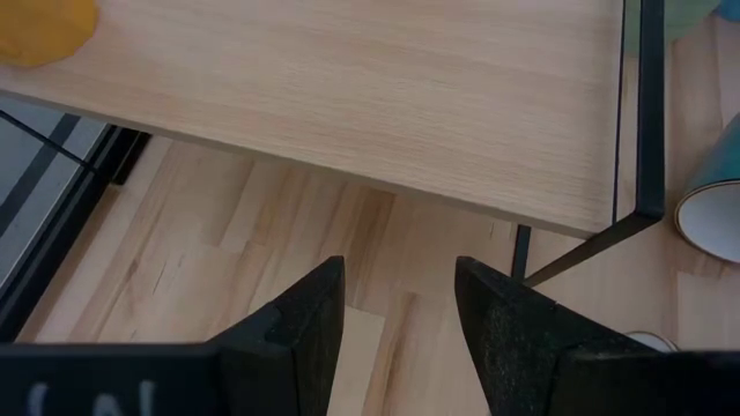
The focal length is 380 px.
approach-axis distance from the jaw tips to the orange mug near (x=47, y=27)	14 centimeters
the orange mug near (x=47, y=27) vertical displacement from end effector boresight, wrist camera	8 centimeters up
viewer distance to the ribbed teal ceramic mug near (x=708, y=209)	30 centimeters
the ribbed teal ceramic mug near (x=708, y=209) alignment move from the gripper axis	27 centimeters right / 5 centimeters down
